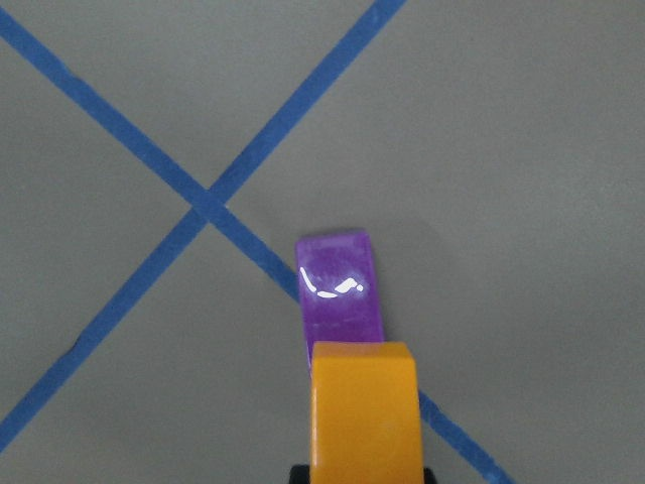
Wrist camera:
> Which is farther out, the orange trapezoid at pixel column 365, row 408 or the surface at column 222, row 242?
surface at column 222, row 242
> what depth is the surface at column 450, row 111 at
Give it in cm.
20.1
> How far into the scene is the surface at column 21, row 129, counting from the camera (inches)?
8.3
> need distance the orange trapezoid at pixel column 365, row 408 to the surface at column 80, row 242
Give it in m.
0.156
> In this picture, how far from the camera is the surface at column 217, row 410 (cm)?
22.2
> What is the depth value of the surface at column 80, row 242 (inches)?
8.5
